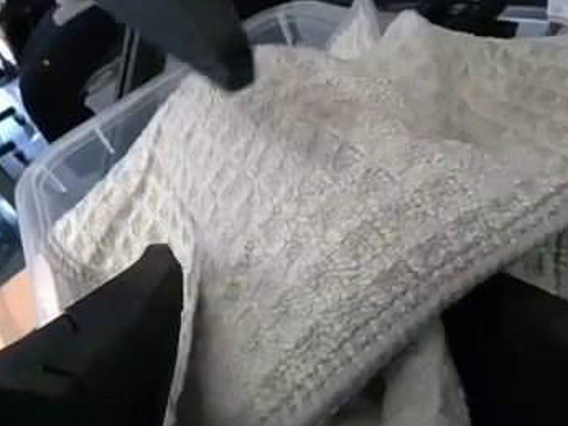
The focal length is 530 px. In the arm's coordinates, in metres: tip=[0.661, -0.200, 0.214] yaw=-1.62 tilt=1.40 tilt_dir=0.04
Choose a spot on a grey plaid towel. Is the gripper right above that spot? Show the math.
Grey plaid towel: at (381, 208)
Where the gripper would land: (301, 272)
Gap right in the image ~ 0.020 m
Gap up in the image ~ -0.007 m (measured in the arm's xy plane; from this camera angle, the point appears above the landing spot)
Image right, in the arm's axes = (cos(yaw), sin(yaw)) = (cos(-1.62), sin(-1.62)) = (-0.049, -0.999)
Image up, in the arm's axes = (-sin(yaw), cos(yaw)) = (0.999, -0.049)
Move = gap right * image right + gap up * image up = 0.020 * (-0.049, -0.999) + (-0.007) * (0.999, -0.049) = (-0.008, -0.020) m
Goal = tip + move = (0.661, -0.200) + (-0.008, -0.020) = (0.653, -0.220) m
Distance to move = sqrt((-0.008)**2 + (-0.020)**2) = 0.022 m
Lined up (within 0.02 m)? 0.022 >= 0.02, so no
